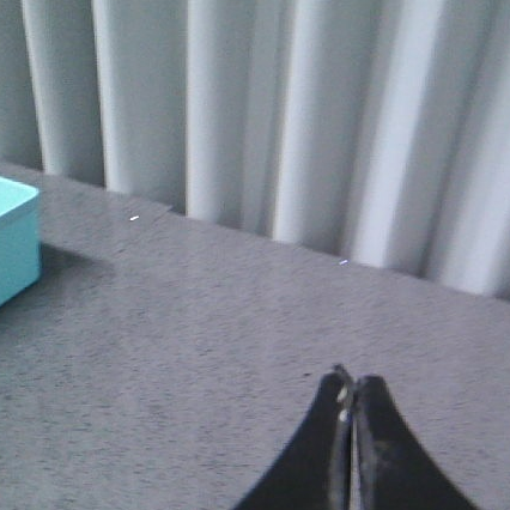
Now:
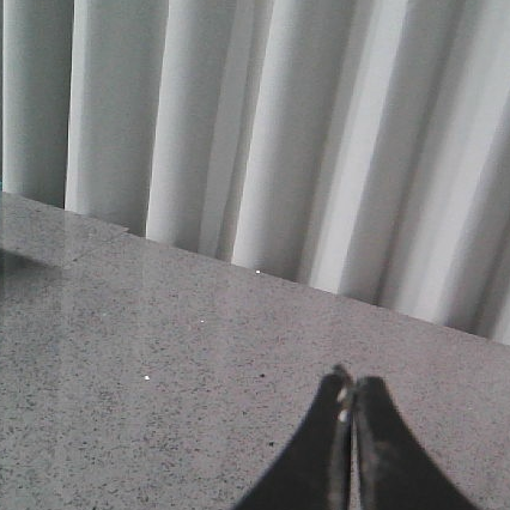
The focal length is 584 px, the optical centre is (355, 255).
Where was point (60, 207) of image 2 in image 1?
[102, 187]
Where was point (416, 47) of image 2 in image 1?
[455, 6]
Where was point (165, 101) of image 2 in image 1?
[192, 79]
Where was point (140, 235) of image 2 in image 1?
[183, 213]
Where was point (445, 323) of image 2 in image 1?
[494, 294]
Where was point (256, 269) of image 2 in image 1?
[299, 246]
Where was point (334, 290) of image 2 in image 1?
[379, 263]
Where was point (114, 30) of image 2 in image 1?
[131, 6]
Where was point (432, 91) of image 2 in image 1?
[476, 53]
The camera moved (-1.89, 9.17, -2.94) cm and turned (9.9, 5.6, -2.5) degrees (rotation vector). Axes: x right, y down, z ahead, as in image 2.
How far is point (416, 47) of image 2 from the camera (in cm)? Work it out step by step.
Same point in image 1: (455, 6)
Lens distortion: small
Without the rotation = (455, 6) rotated by (-9.9, -5.6, 2.5) degrees = (401, 123)
Parallax in y = 123 - 47 = 76 px
Pixels from centre = 123 - 255 = -132 px
Depth = (focal length * move down - pixels from centre * move ahead) / parallax = (584 * 9.17 - (-132) * (-2.94)) / 76 = (5355.28 - 388.08) / 76 = 4967.2 / 76 = 65.4 cm
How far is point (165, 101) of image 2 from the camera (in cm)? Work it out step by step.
Same point in image 1: (192, 79)
Lens distortion: small
Without the rotation = (192, 79) rotated by (-9.9, -5.6, 2.5) degrees = (142, 173)
Parallax in y = 173 - 101 = 72 px
Pixels from centre = 173 - 255 = -82 px
Depth = (focal length * move down - pixels from centre * move ahead) / parallax = (584 * 9.17 - (-82) * (-2.94)) / 72 = (5355.28 - 241.08) / 72 = 5114.2 / 72 = 71.0 cm
